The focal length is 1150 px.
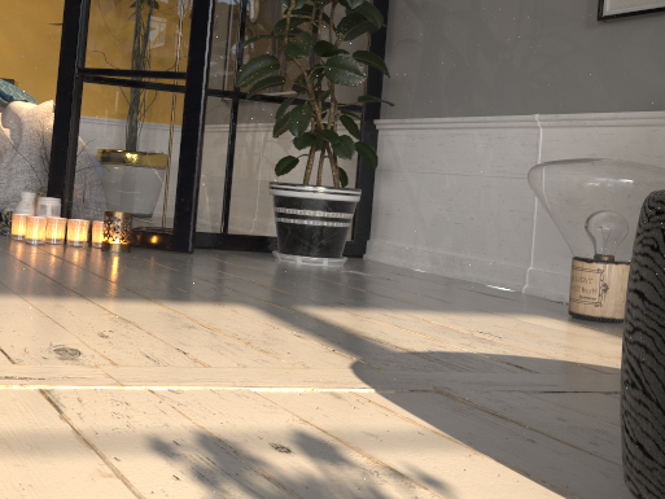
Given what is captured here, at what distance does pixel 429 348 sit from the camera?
7.66 feet

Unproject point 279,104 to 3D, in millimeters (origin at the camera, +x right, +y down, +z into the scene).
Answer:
(-221, -605, 4750)

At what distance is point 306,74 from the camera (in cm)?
424

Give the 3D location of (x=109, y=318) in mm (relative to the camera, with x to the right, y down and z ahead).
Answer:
(-453, 139, 2331)

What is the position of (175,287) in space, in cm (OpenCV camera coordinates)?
(-42, 10, 307)

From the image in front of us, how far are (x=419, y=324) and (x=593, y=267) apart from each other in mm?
654

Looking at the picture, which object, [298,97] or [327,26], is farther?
[298,97]

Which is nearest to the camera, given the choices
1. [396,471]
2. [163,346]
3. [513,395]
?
[396,471]

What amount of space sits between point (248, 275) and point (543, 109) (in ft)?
3.79

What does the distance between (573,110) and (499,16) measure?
0.59 m

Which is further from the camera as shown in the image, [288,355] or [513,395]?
[288,355]

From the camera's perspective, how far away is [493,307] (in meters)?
3.27

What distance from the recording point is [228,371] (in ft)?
6.02

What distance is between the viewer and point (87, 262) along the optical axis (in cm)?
356

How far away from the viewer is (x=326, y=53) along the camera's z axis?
4.33m

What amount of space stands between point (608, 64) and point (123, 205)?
6.00ft

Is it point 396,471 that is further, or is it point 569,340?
point 569,340

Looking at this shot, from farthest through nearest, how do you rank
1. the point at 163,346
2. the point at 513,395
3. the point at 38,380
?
the point at 163,346 > the point at 513,395 > the point at 38,380

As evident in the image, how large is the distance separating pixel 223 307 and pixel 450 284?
1.45 meters

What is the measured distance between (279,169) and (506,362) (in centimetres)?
232

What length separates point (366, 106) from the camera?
16.1 ft

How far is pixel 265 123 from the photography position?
4.73m

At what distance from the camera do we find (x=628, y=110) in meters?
3.51
